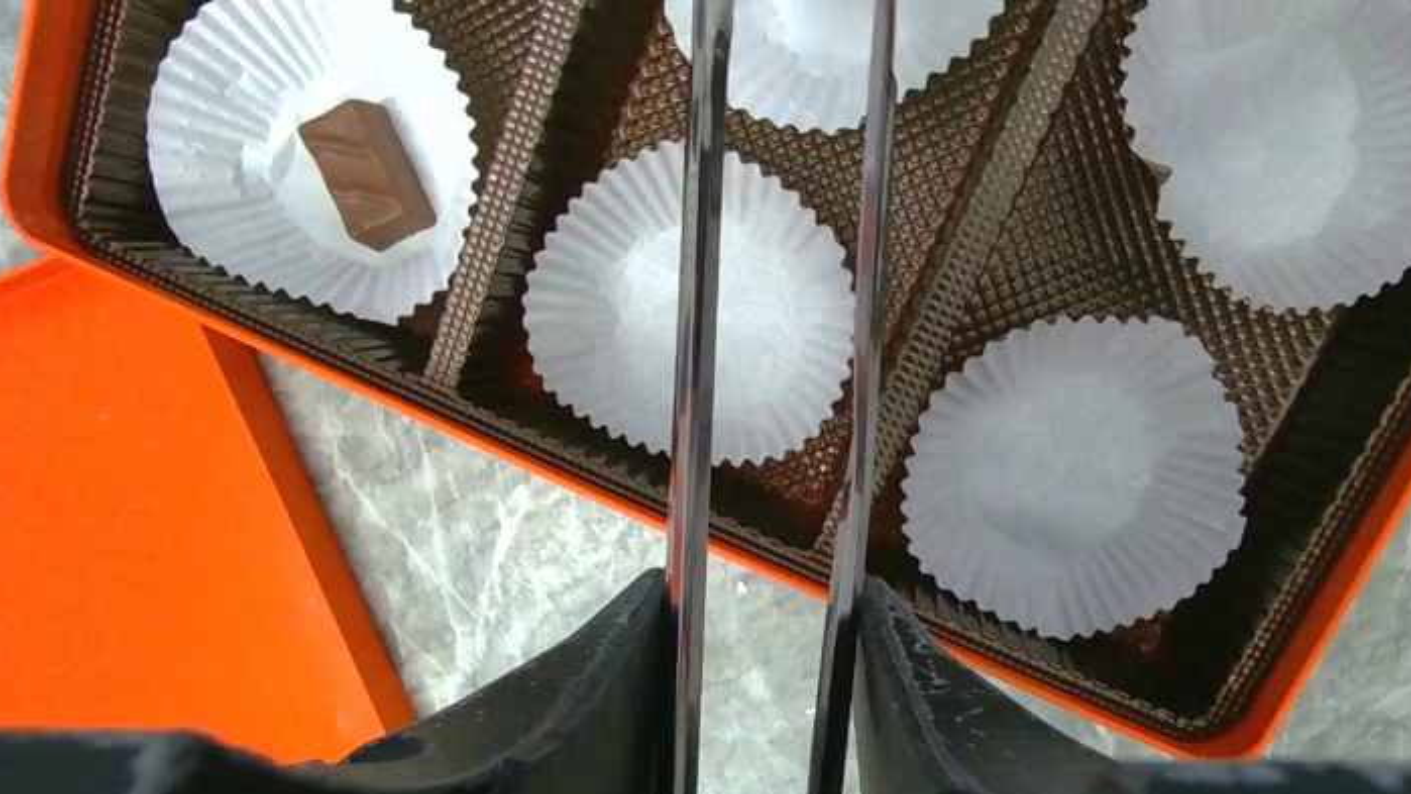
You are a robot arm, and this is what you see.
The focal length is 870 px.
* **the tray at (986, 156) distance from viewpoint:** 18.7 centimetres
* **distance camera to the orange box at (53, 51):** 19.9 centimetres
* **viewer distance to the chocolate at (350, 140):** 22.9 centimetres
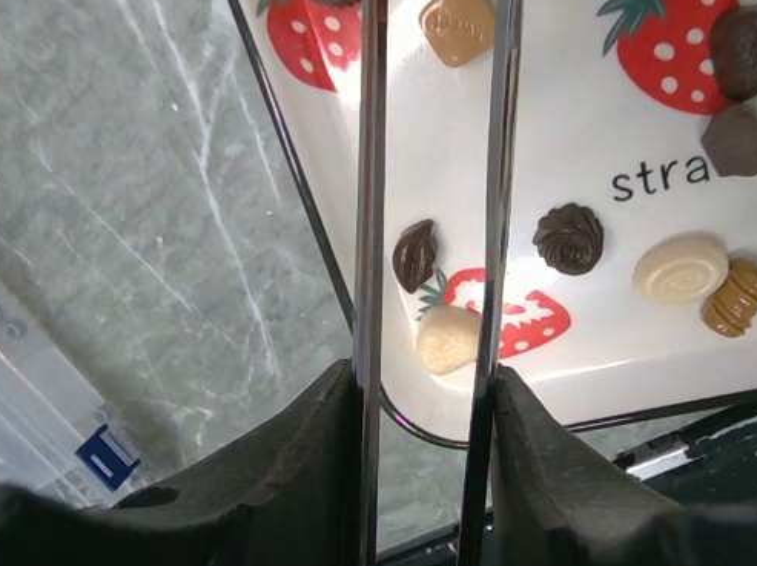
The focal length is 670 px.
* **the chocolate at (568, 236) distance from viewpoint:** 26.5 centimetres
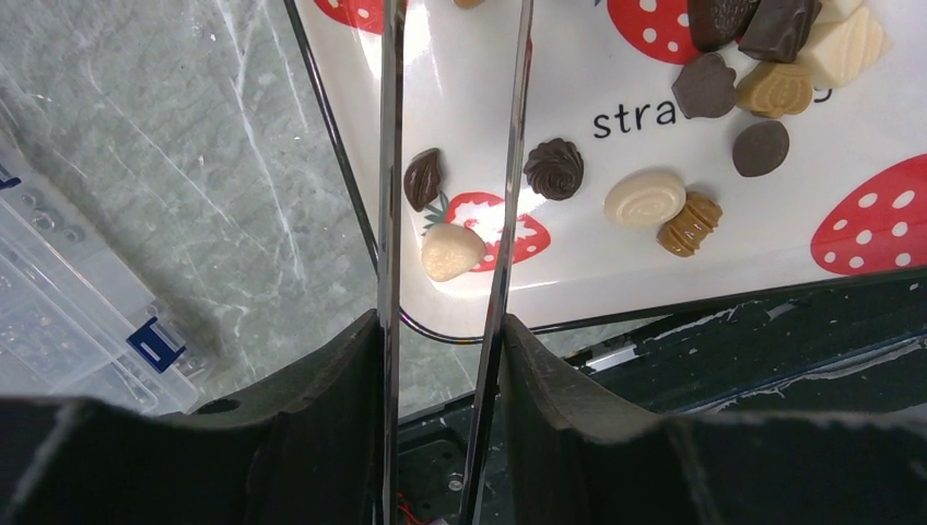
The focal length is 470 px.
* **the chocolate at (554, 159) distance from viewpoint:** 22.5 centimetres
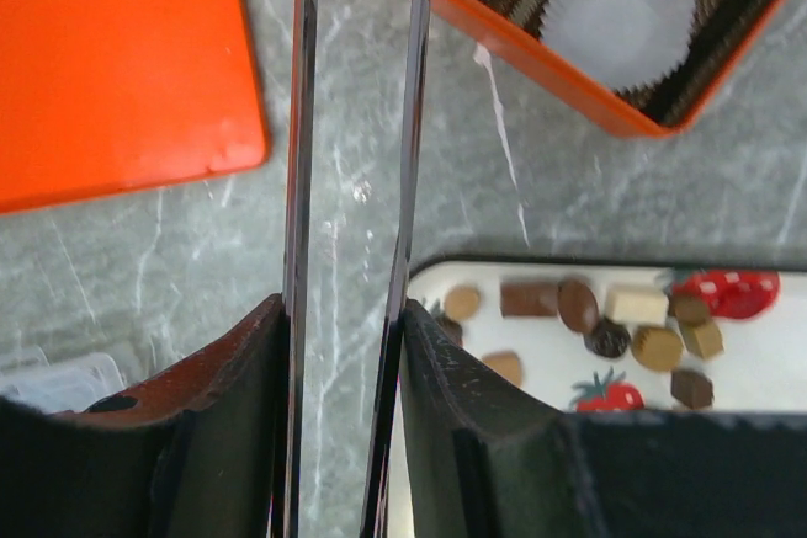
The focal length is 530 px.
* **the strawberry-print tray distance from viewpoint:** 34.8 centimetres
